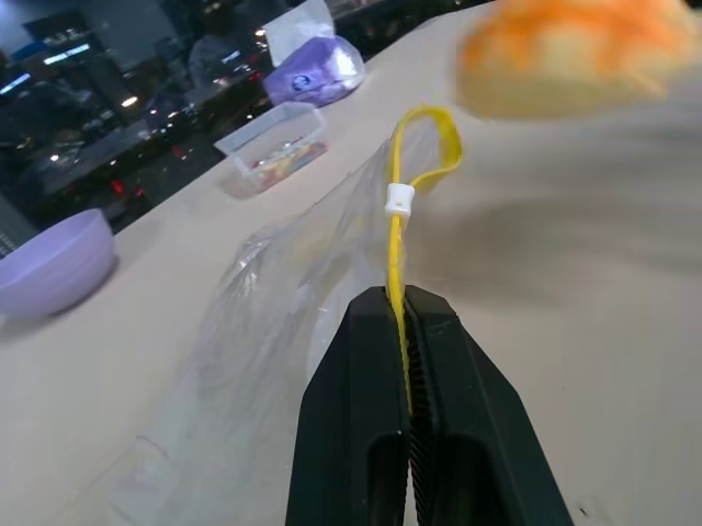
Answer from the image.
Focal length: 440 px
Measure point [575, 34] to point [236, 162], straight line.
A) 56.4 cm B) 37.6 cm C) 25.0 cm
B)
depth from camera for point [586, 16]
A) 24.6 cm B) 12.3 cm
B)
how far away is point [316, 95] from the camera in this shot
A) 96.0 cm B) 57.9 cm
B)
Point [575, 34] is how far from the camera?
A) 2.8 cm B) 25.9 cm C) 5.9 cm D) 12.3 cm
D)
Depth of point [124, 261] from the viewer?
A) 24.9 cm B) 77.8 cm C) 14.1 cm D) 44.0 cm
D)
